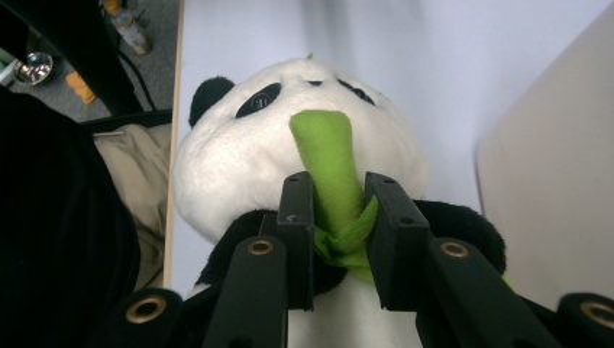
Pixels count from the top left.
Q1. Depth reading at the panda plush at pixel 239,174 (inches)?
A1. 5.0

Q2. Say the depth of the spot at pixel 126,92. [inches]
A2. 20.6

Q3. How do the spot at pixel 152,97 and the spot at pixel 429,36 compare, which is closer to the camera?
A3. spot at pixel 429,36

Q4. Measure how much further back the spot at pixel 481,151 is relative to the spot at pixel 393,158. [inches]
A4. 3.3

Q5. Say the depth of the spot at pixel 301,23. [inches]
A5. 12.0

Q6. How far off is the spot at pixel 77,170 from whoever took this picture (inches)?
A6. 12.4

